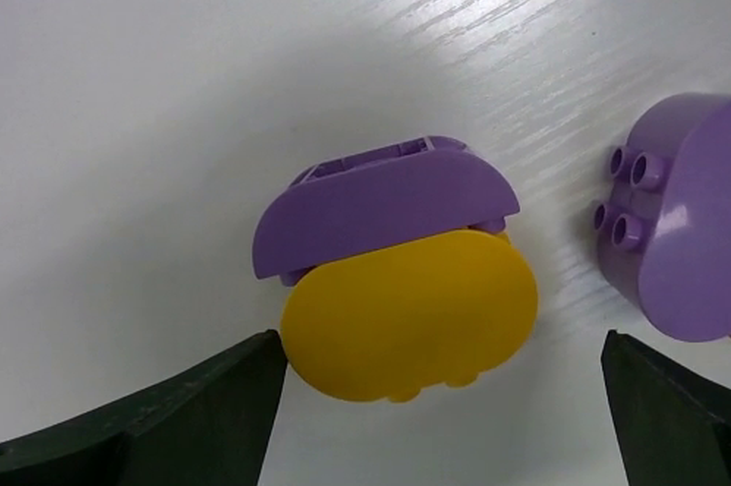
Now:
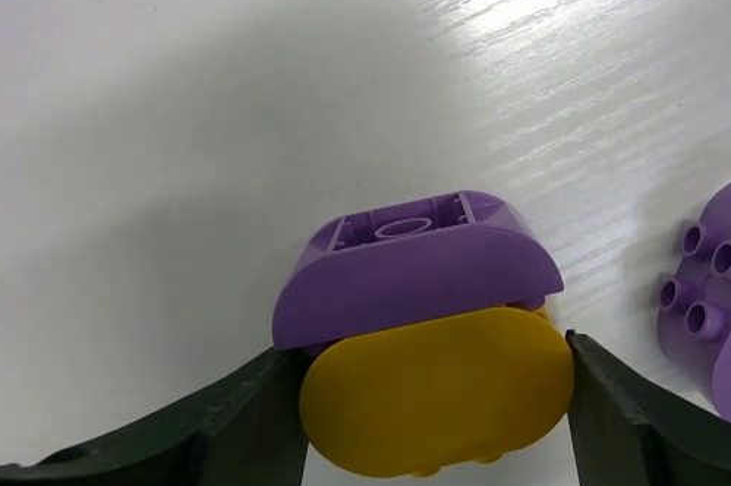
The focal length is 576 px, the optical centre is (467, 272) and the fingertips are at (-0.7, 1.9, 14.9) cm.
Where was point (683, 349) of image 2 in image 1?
[616, 268]
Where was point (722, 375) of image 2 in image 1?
[648, 285]
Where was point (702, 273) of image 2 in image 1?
[627, 192]
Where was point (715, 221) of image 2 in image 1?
[637, 142]
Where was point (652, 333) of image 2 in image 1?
[592, 258]
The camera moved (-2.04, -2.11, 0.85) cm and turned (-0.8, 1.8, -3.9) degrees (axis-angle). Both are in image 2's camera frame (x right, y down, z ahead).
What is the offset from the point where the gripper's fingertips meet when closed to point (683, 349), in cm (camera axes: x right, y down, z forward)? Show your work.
Same point in image 1: (616, 268)
Lens distortion: small
Without the rotation = (616, 268) rotated by (0.8, -1.8, 3.9) degrees = (597, 269)
Parallax in x = 597 - 683 = -86 px
Pixels from centre = 597 - 467 = 130 px
Depth = (focal length * move right - pixels from centre * move ahead) / parallax = (576 * (-2.04) - 130 * 0.85) / (-86) = (-1175.04 - 110.5) / (-86) = -1285.54 / (-86) = 14.9 cm
Right of the camera = (x - centre x) * depth / focal length = (683 - 467) * 14.9 / 576 = 5.6 cm
Down from the camera = (y - centre y) * depth / focal length = (349 - 272) * 14.9 / 576 = 2.0 cm
Offset = (right, down, depth) - fingertips = (5.6, 2.0, 14.9) - (-0.7, 1.9, 14.9) = (6.3, 0.1, 0.0) cm
If I closed now, would that point be between the fingertips? no
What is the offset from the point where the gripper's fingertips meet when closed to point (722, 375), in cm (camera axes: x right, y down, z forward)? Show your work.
Same point in image 1: (648, 285)
Lens distortion: small
Without the rotation = (648, 285) rotated by (0.8, -1.8, 3.9) degrees = (627, 288)
Parallax in x = 627 - 722 = -95 px
Pixels from centre = 627 - 467 = 160 px
Depth = (focal length * move right - pixels from centre * move ahead) / parallax = (576 * (-2.04) - 160 * 0.85) / (-95) = (-1175.04 - 136) / (-95) = -1311.04 / (-95) = 13.8 cm
Right of the camera = (x - centre x) * depth / focal length = (722 - 467) * 13.8 / 576 = 6.1 cm
Down from the camera = (y - centre y) * depth / focal length = (375 - 272) * 13.8 / 576 = 2.5 cm
Offset = (right, down, depth) - fingertips = (6.1, 2.5, 13.8) - (-0.7, 1.9, 14.9) = (6.8, 0.6, -1.1) cm
If I closed now, would that point be between the fingertips? no
